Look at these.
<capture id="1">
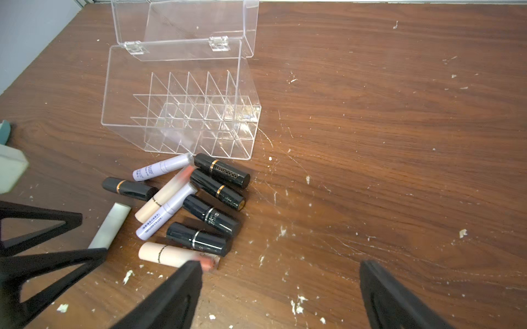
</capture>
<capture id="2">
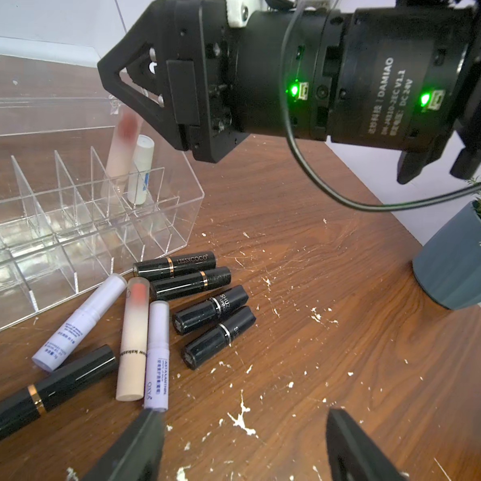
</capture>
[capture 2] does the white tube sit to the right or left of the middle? Left.
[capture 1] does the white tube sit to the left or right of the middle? Left.
